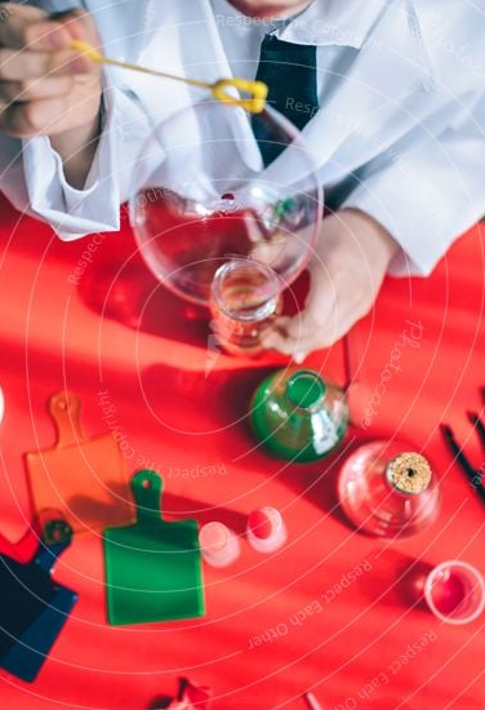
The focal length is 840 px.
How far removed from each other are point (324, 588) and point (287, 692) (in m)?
0.08

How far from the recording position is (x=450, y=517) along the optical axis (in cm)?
62

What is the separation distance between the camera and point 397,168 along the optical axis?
0.67 m

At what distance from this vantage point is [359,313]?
658 millimetres

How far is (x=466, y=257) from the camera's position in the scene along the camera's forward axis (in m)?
0.69

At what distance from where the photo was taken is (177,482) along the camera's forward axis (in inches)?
24.2

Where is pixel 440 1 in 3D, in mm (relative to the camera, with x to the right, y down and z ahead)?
(141, -251, 610)

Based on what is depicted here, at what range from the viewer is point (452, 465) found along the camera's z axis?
63 cm

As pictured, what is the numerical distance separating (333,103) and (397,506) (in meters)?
0.30

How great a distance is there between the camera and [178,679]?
1.89 feet

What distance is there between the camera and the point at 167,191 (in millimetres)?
639

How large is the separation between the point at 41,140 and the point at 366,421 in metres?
0.31

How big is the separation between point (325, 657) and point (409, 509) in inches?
4.7

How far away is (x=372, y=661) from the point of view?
587 mm

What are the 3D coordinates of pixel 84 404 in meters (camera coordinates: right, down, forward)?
(-0.12, 0.04, 0.63)

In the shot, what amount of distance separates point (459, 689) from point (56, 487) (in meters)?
0.32

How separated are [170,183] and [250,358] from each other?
0.15 meters

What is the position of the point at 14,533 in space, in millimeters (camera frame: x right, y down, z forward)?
(-165, 129, 600)
